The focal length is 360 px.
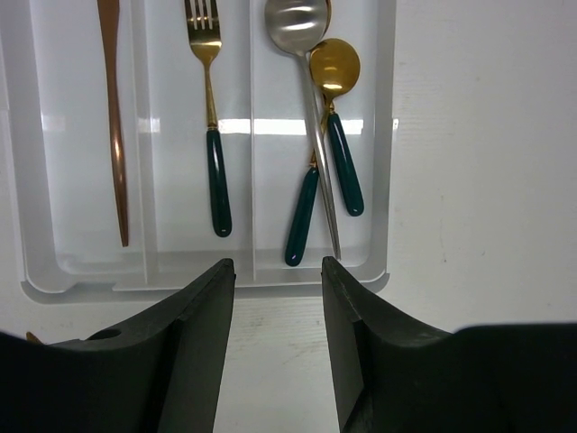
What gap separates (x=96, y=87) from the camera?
0.27 metres

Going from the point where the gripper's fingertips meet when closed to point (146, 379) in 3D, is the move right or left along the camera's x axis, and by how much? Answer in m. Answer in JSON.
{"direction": "left", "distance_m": 0.017}

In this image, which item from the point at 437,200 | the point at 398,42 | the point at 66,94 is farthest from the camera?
the point at 437,200

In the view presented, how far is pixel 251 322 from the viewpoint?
12.38 inches

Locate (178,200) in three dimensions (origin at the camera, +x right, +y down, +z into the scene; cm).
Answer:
(-8.9, -1.5, 28.4)

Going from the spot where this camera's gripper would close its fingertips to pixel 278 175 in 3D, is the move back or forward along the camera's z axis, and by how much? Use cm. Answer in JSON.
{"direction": "forward", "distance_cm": 14.0}

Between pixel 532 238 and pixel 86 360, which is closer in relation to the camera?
pixel 86 360

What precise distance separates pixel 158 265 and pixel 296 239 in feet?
0.38

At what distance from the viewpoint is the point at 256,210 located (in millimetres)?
292

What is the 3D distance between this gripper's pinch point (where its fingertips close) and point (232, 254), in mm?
153

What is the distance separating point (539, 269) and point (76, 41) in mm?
440

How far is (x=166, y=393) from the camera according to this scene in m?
0.06

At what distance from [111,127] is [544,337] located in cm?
29.5

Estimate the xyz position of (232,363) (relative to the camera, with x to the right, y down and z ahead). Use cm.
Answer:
(-5.2, 12.9, 31.8)

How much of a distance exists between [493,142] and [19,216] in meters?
0.37

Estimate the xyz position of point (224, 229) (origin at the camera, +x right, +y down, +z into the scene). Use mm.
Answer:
(-52, 8, 286)

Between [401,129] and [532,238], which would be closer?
[401,129]

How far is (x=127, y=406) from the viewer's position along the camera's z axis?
57mm

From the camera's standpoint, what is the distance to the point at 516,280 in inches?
13.18

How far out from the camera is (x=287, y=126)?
0.28 meters

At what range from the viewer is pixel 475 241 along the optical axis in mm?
323

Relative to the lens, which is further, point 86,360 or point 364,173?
point 364,173

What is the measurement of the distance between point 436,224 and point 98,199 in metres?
0.28

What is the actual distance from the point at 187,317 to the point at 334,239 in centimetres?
21.5

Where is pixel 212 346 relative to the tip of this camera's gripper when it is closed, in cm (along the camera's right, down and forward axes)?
(-1.6, 1.6, -5.1)

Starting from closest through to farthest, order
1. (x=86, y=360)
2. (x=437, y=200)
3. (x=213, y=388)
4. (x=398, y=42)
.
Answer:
(x=86, y=360), (x=213, y=388), (x=398, y=42), (x=437, y=200)

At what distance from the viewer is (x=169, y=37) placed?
0.26m
